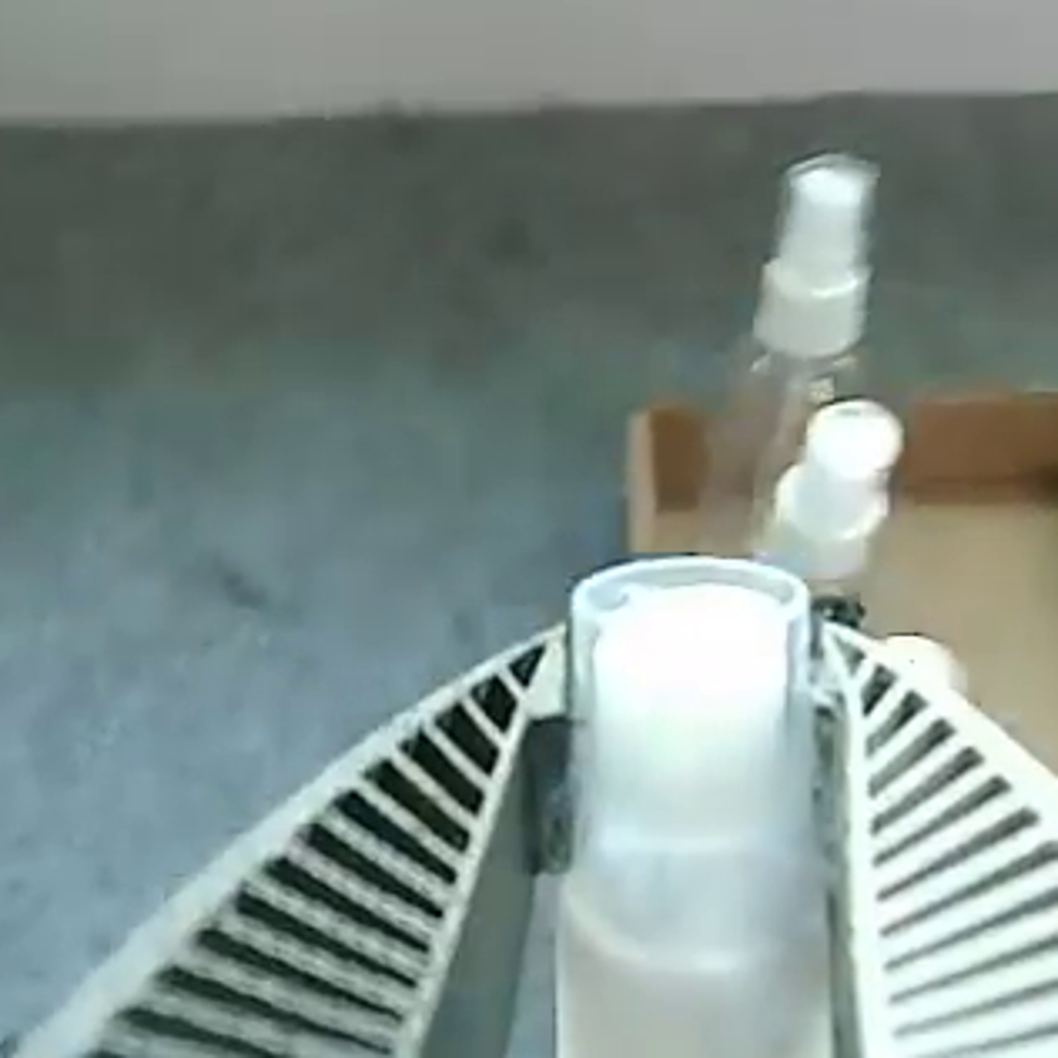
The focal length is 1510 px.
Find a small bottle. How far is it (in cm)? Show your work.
Position in the image: (828, 497)
Opposite edges: (774, 494), (885, 519)
Span in pixels = sqrt((885 - 774)**2 + (519 - 494)**2) = 114 px
Actual span ~ 2.4 cm
Distance = focal length * actual span / span in pixels = 1510 * 2.4 / 114 = 31.8 cm
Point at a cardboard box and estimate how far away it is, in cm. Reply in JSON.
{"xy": [1042, 547], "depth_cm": 45.4}
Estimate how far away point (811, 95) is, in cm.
55.4
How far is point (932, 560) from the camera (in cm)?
45.0
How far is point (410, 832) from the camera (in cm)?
10.7
